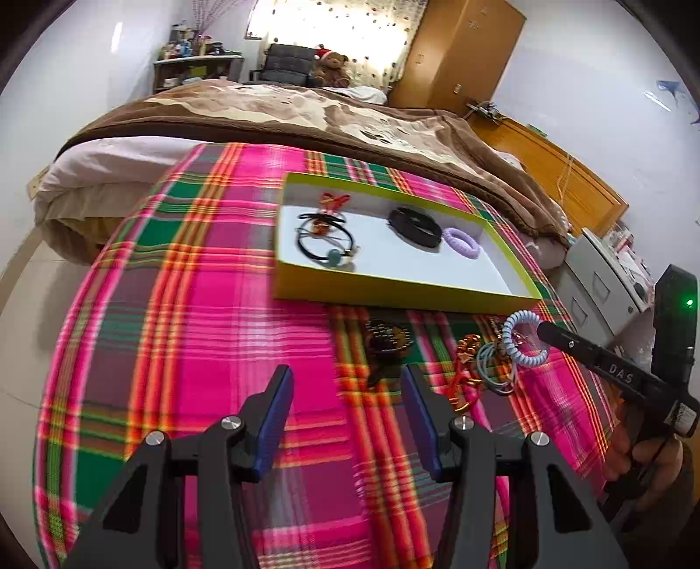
### Please tell me whether the point at (220, 362) or the point at (233, 311) is farther from the camera.
The point at (233, 311).

### Find the depth of the point at (162, 106).
45.8 cm.

### Identify whichever of the point at (561, 186) and the point at (232, 468) lies farther from the camera.
The point at (561, 186).

